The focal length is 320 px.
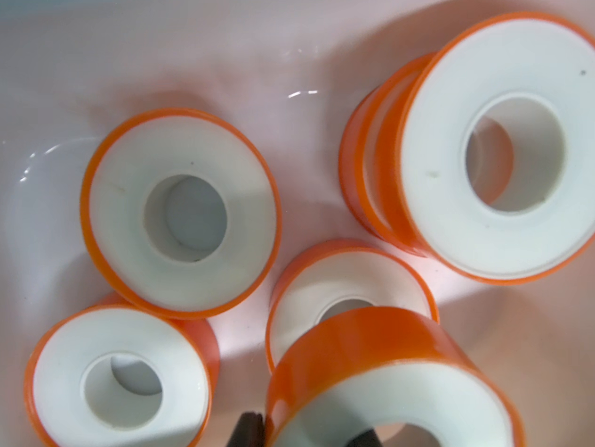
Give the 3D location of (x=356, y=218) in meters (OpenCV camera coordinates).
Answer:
(0.027, -0.002, 0.143)

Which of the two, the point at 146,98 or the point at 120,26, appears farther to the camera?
the point at 146,98

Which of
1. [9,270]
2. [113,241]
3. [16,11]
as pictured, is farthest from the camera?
[9,270]

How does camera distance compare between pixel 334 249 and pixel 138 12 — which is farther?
pixel 334 249

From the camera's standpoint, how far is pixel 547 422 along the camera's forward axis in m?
0.114

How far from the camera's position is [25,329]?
0.143 metres

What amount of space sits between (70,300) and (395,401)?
5.88 inches

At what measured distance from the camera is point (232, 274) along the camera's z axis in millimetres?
126

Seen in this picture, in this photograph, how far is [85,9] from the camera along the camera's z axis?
0.263 ft

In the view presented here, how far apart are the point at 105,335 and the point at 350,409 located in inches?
4.13

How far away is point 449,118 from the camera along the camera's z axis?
3.65 inches

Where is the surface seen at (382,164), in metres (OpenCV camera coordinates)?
(0.028, -0.017, 0.103)

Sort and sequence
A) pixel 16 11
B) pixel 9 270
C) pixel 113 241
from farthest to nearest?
1. pixel 9 270
2. pixel 113 241
3. pixel 16 11

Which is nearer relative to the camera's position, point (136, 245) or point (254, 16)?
point (254, 16)

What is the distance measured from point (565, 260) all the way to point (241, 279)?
0.111 meters

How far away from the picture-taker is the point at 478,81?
92 mm

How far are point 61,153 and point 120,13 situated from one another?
0.265 feet

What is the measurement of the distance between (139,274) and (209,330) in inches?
1.66

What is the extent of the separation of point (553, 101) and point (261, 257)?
0.347 ft

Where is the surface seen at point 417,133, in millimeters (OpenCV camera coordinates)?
(35, -24, 93)

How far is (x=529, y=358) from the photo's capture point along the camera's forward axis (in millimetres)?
133

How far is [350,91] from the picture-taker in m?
0.141

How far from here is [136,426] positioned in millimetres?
130
